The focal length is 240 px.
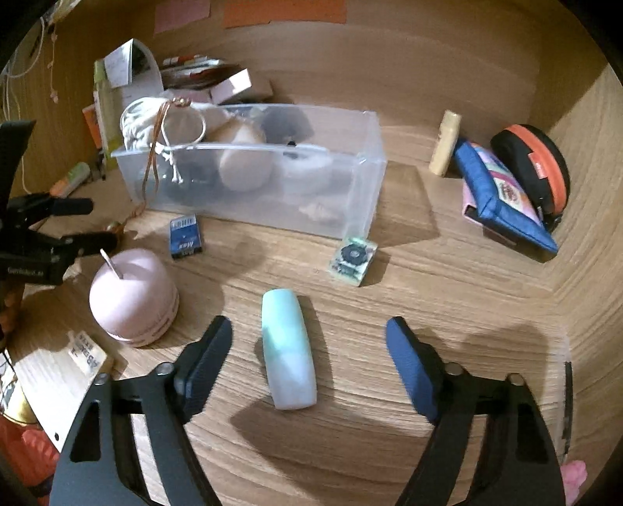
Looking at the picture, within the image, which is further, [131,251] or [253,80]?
[253,80]

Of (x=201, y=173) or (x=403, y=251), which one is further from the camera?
(x=403, y=251)

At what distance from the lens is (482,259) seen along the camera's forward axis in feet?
0.634

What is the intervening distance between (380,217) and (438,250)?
66mm

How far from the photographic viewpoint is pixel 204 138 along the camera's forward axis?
190mm

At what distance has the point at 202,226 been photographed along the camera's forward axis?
0.671ft

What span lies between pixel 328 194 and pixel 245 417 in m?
0.149

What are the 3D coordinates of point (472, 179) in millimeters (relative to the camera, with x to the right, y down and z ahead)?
(185, -89, 212)

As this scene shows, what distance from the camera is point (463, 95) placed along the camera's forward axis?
0.243m

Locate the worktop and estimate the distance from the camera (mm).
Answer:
(427, 296), 162 mm

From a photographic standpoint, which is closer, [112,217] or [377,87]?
[112,217]

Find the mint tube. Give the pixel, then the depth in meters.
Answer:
(287,352), 0.117 meters

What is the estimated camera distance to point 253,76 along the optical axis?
27.3cm

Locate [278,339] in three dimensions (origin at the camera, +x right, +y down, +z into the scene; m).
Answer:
(-0.016, 0.042, 0.122)

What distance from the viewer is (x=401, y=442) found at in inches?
3.66

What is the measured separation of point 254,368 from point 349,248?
106 millimetres

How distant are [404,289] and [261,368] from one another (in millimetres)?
113

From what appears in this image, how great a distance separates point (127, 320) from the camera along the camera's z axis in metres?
0.103

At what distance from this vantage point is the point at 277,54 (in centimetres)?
28.2
